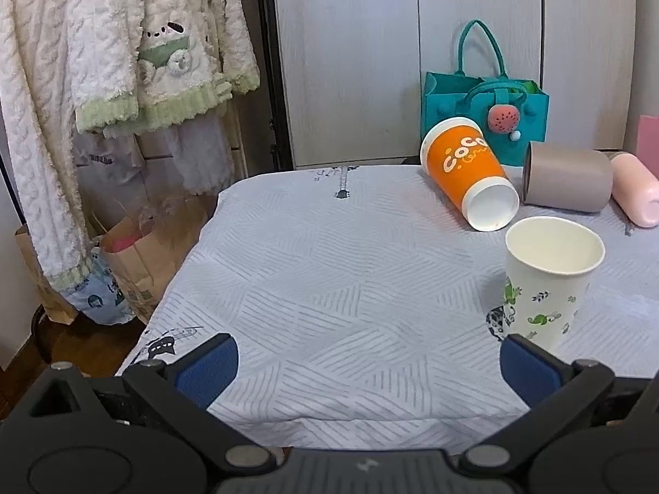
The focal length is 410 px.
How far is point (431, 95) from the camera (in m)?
0.840
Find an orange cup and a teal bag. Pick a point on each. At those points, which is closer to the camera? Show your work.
Orange cup: pixel (469, 177), depth ≈ 40.6 cm
Teal bag: pixel (486, 111), depth ≈ 85.3 cm
Comparison: 40.6 < 85.3
Answer: orange cup
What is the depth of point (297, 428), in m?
0.230
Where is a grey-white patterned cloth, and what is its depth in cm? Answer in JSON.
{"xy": [359, 276], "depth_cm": 35.8}
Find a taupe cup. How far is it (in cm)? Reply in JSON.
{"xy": [569, 175], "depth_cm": 41.7}
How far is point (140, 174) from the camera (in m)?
1.220
